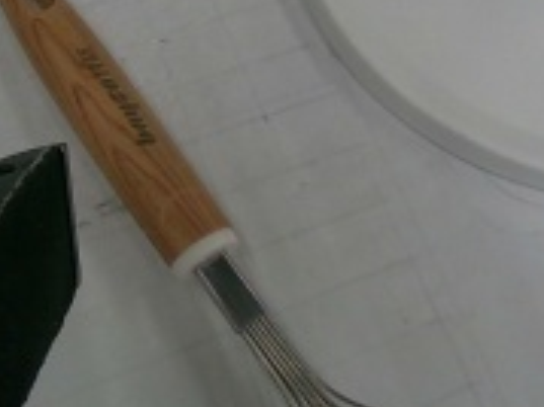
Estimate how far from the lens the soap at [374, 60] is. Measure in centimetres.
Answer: I can't find the soap in this picture.
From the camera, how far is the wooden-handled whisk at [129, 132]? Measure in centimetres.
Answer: 18.1 centimetres
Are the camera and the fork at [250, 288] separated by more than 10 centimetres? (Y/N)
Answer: I don't see a fork.
